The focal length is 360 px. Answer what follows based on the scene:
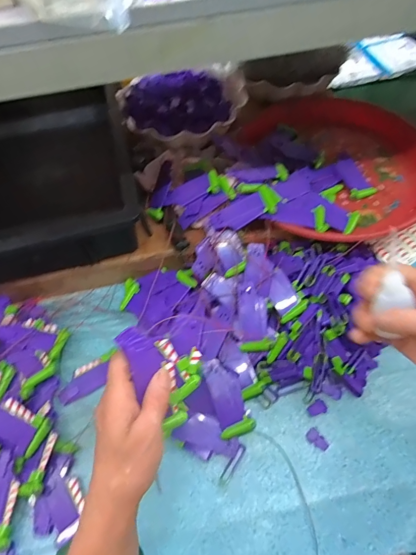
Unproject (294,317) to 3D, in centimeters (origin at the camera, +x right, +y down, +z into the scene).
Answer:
(11.5, 5.2, 47.3)

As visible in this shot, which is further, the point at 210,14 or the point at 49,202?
the point at 49,202

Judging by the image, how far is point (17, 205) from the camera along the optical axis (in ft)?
1.895

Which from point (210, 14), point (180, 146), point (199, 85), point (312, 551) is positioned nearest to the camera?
point (210, 14)

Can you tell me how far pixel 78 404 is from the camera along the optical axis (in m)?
0.473

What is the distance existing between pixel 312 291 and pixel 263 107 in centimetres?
42.9

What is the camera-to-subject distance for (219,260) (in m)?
0.503

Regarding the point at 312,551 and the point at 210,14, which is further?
the point at 312,551

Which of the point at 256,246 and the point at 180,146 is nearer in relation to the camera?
the point at 256,246

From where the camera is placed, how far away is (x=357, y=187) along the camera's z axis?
1.801 feet

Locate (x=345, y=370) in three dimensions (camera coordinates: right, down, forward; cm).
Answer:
(17.7, 11.8, 46.1)

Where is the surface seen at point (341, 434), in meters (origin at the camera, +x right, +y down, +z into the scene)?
(0.161, 0.188, 0.437)

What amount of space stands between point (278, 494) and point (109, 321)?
307 millimetres

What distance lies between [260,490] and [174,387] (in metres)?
0.182

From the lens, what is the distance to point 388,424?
0.439 meters

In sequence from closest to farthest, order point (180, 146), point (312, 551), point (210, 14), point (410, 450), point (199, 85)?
point (210, 14)
point (312, 551)
point (410, 450)
point (180, 146)
point (199, 85)

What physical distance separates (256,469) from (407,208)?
16.21 inches

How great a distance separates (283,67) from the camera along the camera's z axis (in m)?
0.601

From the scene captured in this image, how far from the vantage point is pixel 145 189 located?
55.1 cm

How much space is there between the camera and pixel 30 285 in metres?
0.524

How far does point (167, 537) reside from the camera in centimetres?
40.2

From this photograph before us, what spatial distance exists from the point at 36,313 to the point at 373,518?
1.582ft

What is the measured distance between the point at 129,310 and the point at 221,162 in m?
0.270
